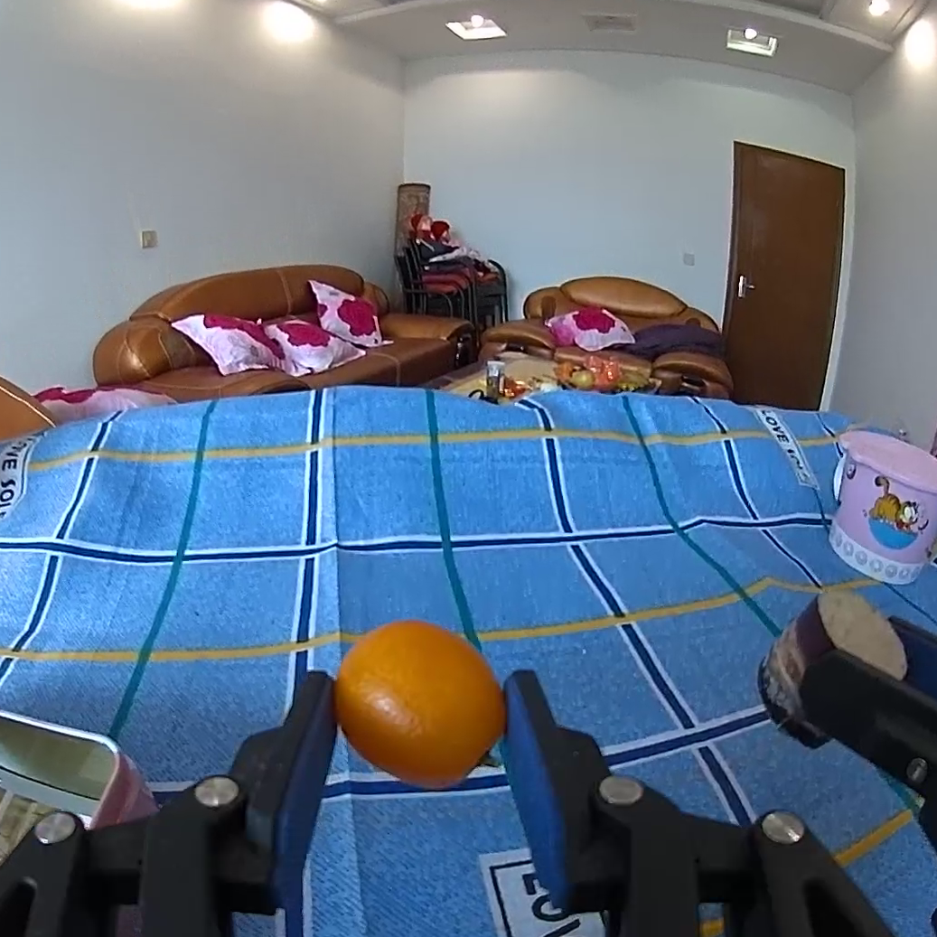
To slide the stub toward the centre of the photo, which side of it should I push, left or right?
1: right
2: left
1
A puck slides from the stub horizontally toward the right border of the image. Will it go over the image's central vertical line?
1: no
2: yes
1
